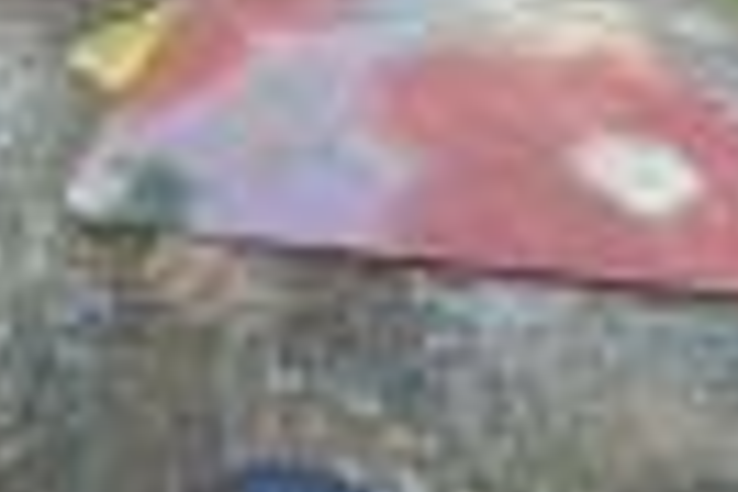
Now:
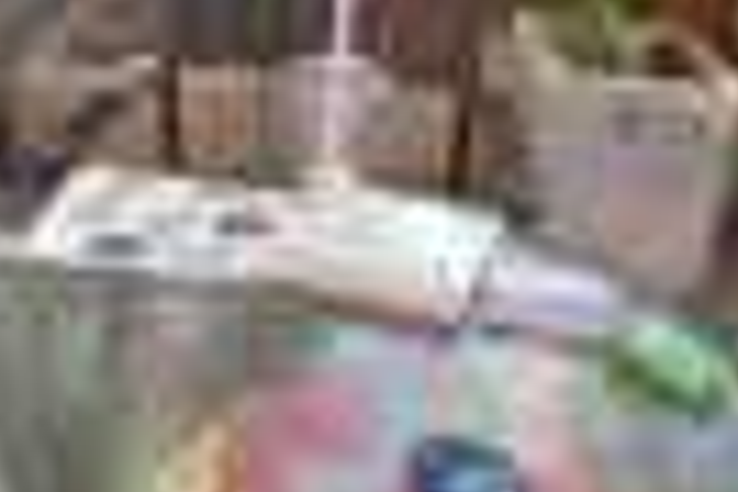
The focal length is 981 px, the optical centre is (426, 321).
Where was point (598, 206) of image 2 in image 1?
out of view
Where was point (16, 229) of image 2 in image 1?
out of view
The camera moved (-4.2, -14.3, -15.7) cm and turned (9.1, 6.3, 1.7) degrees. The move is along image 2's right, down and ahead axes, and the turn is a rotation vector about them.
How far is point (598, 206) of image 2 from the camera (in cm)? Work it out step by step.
Match in image 1: out of view, so can't triangulate
Estimated depth ≈ 203.3 cm
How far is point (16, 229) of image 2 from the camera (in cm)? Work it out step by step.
Match in image 1: out of view, so can't triangulate
Estimated depth ≈ 75.6 cm
